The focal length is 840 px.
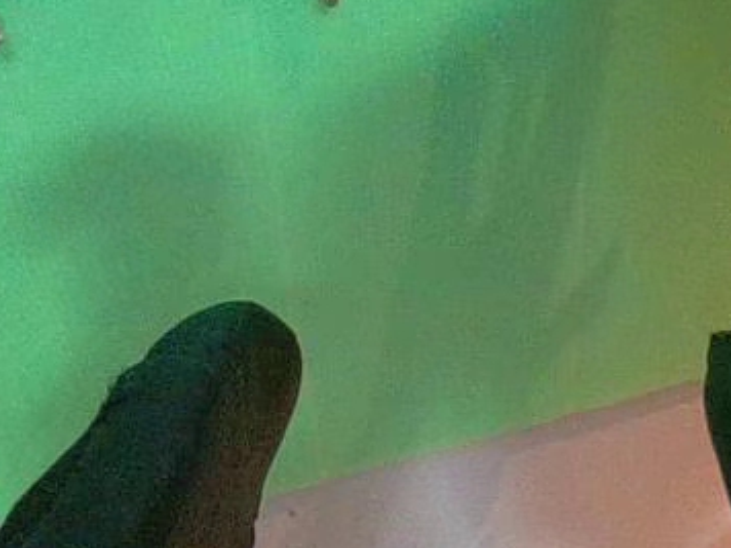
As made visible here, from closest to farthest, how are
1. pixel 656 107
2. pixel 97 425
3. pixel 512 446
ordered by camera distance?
1. pixel 97 425
2. pixel 656 107
3. pixel 512 446

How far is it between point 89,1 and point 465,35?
11.0cm

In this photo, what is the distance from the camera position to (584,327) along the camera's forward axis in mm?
346

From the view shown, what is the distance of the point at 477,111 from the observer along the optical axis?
277 mm

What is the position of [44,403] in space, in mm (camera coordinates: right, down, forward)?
(-108, 44, 289)

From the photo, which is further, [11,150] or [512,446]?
[512,446]

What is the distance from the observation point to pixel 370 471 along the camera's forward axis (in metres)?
0.356

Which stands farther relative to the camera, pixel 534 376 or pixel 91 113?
pixel 534 376

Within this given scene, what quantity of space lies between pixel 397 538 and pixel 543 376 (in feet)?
0.347

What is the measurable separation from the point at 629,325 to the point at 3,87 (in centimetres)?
25.5

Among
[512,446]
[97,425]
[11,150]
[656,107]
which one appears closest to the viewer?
[97,425]

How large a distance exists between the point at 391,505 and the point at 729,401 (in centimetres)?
29.6

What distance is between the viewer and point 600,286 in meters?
0.336

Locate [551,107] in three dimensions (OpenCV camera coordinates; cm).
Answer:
(6.4, -5.7, 28.4)

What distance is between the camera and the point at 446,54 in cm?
26.3

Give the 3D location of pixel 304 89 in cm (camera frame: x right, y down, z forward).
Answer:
(-1.8, -5.6, 25.6)

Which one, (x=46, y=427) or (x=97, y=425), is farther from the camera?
(x=46, y=427)

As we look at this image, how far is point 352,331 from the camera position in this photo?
1.019 ft

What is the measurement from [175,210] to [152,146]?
0.074 feet

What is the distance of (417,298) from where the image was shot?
312 millimetres

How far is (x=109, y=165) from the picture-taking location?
0.827 feet

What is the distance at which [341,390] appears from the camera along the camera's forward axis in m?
0.325

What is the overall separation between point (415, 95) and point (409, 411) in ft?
0.447
